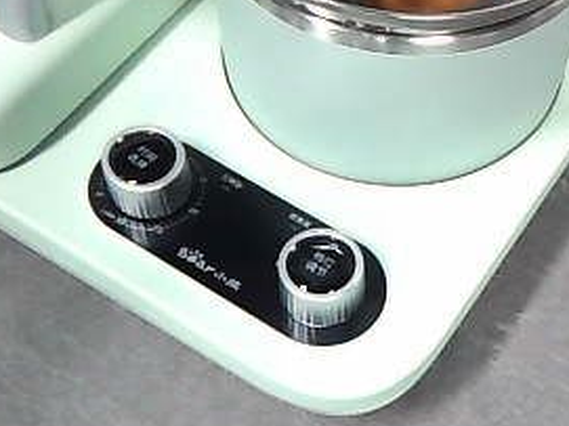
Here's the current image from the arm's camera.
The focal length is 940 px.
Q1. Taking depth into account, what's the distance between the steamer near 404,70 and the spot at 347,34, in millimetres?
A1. 24

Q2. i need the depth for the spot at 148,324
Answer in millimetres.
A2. 425

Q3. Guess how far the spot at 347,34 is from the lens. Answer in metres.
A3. 0.330

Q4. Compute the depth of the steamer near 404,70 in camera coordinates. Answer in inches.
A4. 13.3

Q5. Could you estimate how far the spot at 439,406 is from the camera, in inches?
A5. 15.7

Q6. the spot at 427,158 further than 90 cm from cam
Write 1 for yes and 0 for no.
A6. 0

